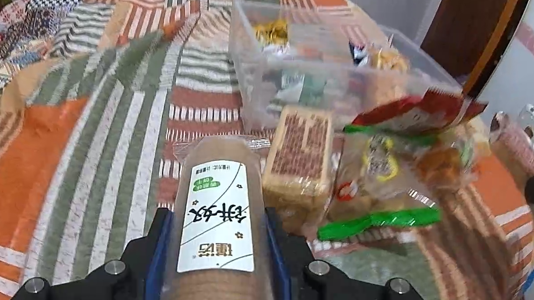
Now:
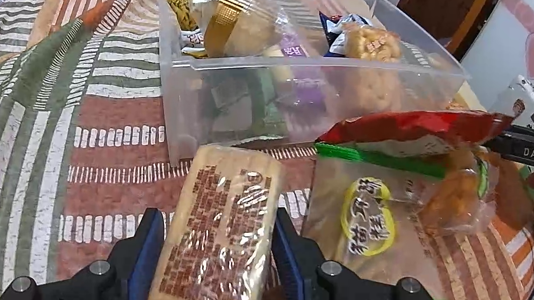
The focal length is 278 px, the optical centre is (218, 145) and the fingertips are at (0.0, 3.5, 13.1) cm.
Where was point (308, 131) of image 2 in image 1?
[339, 122]
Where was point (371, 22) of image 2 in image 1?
[388, 48]
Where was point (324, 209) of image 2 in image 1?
[351, 159]
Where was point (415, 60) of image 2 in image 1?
[418, 75]
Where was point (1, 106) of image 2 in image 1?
[106, 81]
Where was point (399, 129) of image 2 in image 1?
[399, 108]
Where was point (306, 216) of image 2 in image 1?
[339, 166]
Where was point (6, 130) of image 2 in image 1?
[111, 99]
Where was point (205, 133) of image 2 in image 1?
[273, 111]
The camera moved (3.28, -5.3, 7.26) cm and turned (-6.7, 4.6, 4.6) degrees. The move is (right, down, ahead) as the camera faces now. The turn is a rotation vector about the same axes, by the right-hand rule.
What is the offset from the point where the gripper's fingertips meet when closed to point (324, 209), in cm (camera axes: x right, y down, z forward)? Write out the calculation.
In image 1: (351, 159)
Lens distortion: significant, but it mostly cancels in the depth
Corrected for the turn = (351, 159) rotated by (6.7, -4.6, -4.6) degrees = (324, 117)
Parallax in y = 117 - 209 = -92 px
Pixels from centre = 117 - 145 = -28 px
Depth = (focal length * move down - pixels from centre * move ahead) / parallax = (278 * (-5.3) - (-28) * 7.26) / (-92) = (-1473.4 - (-203.28)) / (-92) = -1270.12 / (-92) = 13.8 cm
Right of the camera: about 5.6 cm
Down from the camera: about 3.4 cm
Offset = (right, down, depth) - fingertips = (5.6, 3.4, 13.8) - (0.0, 3.5, 13.1) = (5.6, -0.1, 0.7) cm
Would closing now pinch that exact spot? no
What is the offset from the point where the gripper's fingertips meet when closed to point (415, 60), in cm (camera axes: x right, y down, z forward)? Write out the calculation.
In image 1: (418, 75)
Lens distortion: too large to triangulate
Depth by eye: about 21.9 cm
Right of the camera: about 19.8 cm
Down from the camera: about -8.6 cm
Offset = (right, down, depth) - fingertips = (19.8, -8.6, 21.9) - (0.0, 3.5, 13.1) = (19.8, -12.1, 8.8) cm
Would closing now pinch that exact spot? no
